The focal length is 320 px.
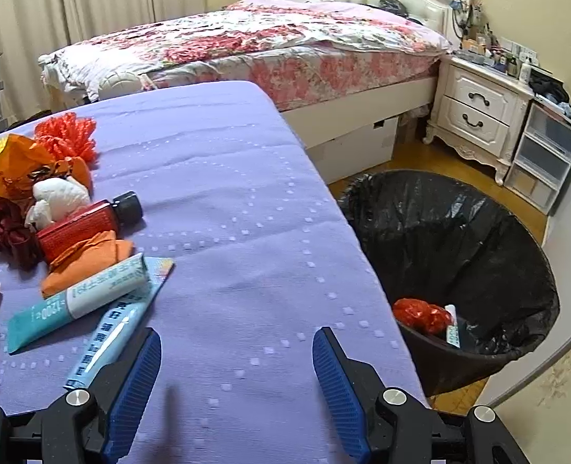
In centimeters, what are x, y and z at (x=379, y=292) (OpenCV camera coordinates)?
(4.9, 3.0, 15.8)

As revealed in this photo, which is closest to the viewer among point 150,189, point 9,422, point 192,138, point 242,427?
point 9,422

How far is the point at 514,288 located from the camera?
1.043ft

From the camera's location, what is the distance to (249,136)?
0.907 ft

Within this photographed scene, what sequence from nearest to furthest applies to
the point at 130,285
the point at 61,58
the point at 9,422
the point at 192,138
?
1. the point at 9,422
2. the point at 130,285
3. the point at 192,138
4. the point at 61,58

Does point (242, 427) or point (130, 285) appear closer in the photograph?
point (242, 427)

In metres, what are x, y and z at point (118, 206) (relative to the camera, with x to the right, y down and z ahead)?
(-0.100, -0.017, 0.176)

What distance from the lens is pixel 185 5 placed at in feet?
8.074

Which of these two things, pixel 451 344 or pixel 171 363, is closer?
pixel 171 363

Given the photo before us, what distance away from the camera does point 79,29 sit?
6.154 ft

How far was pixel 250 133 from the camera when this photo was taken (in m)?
0.280

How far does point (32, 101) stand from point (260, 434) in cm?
305.6

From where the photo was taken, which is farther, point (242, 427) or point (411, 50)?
point (411, 50)

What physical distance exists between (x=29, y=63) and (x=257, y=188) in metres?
2.885

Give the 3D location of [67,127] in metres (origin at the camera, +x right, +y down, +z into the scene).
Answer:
(-0.181, -0.094, 0.219)

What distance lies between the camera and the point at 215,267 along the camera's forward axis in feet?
0.539

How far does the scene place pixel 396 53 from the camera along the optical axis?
112.2 cm

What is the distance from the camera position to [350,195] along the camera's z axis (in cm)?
34.8

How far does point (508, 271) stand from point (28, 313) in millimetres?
466

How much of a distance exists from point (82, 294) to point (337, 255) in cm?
13.3

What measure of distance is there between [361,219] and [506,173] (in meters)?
1.566

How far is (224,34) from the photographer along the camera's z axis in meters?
0.767

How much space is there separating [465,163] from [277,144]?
1700 mm
